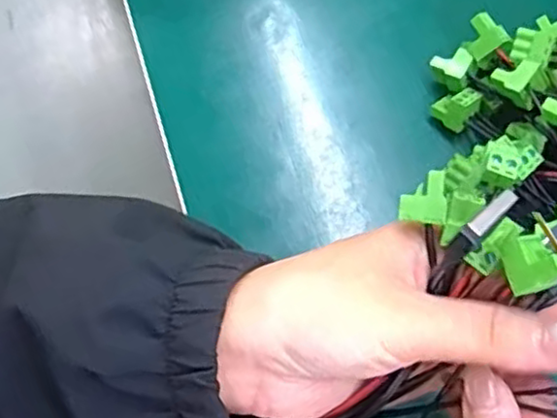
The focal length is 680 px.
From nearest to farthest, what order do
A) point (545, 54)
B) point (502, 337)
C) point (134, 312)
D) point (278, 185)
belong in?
point (502, 337) → point (134, 312) → point (545, 54) → point (278, 185)

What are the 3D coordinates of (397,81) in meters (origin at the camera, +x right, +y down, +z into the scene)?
(0.059, -0.064, 0.335)

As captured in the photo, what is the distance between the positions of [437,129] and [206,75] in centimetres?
11.6

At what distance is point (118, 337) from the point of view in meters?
0.220

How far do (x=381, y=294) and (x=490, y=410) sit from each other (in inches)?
1.85

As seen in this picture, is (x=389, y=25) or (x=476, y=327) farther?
(x=389, y=25)

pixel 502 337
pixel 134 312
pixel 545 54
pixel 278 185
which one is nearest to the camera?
pixel 502 337

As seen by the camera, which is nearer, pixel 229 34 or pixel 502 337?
pixel 502 337

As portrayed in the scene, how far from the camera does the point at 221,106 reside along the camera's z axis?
32.9 centimetres

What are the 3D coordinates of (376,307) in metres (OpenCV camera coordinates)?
(0.029, 0.029, 0.205)

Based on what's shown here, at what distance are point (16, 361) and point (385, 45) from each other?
0.730 ft

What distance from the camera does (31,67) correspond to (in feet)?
4.112

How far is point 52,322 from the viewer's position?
221 millimetres

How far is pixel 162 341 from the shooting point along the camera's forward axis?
22.3cm

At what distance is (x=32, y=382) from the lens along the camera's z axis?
255 mm

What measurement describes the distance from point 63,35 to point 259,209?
1.074 m

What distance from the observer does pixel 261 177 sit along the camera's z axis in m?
0.320

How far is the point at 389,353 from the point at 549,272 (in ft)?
0.171

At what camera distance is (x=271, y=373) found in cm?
21.9

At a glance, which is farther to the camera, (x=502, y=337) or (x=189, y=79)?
(x=189, y=79)

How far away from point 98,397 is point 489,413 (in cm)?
12.5

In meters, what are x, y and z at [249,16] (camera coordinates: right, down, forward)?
(-0.015, -0.100, 0.345)

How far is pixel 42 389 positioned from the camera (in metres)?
0.257
